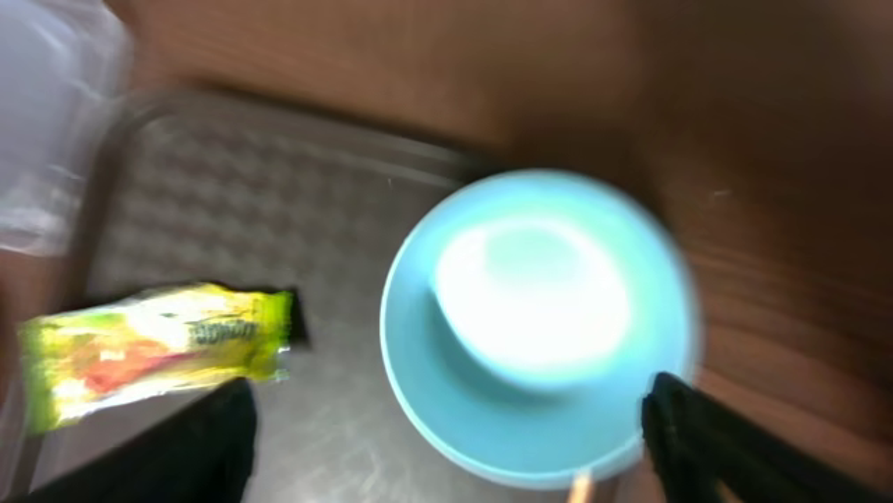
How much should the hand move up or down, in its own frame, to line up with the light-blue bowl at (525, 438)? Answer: down 87 millimeters
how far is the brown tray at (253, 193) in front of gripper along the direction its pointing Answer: 153 millimeters
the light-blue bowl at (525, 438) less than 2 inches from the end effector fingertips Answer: nope
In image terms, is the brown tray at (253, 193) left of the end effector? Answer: yep
